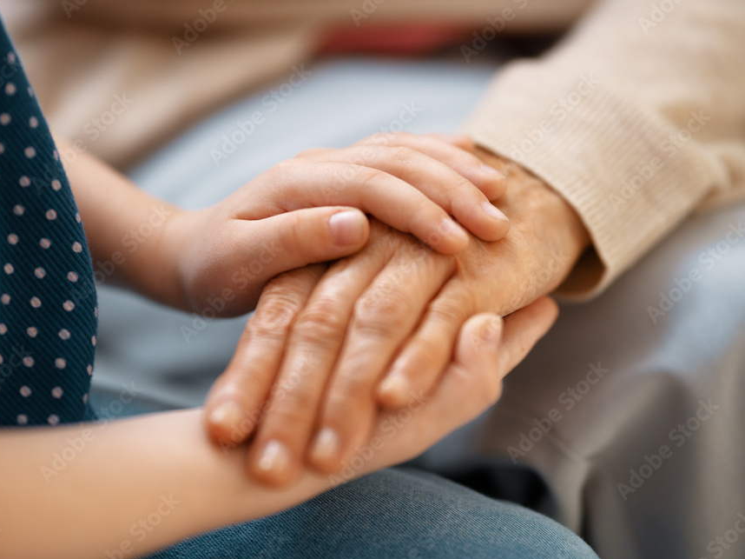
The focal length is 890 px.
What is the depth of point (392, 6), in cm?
43.7
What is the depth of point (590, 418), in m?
0.302
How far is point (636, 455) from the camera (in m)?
0.304
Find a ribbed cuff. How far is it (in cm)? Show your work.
Position in the image: (596, 160)
Edges: (498, 75), (674, 226)
Span in pixels = sqrt((674 - 498)^2 + (226 - 75)^2) = 232 px
True span ≈ 8.5 cm
Distance from the camera = focal length * true span / span in pixels = 890 * 8.5 / 232 = 32.6 cm
